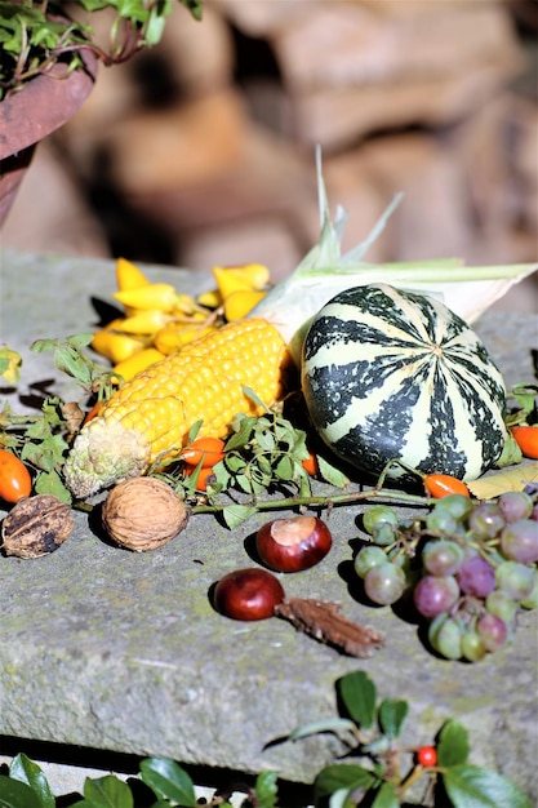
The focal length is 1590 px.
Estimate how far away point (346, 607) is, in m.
0.68
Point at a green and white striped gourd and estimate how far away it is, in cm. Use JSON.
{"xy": [403, 385], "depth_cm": 73.8}
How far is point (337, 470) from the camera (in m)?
0.77
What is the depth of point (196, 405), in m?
0.78
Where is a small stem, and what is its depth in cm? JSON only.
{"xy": [329, 501], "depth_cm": 72.1}
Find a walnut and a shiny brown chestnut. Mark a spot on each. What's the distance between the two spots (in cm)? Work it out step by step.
Walnut: pixel (143, 514), depth ≈ 71.1 cm
Shiny brown chestnut: pixel (293, 542), depth ≈ 69.3 cm
Gap across the image ≈ 6.8 cm
Depth gap = 71.1 − 69.3 = 1.8 cm
Total distance = √(gap across the image² + depth gap²) = √(6.8² + 1.8²) = 7.0 cm
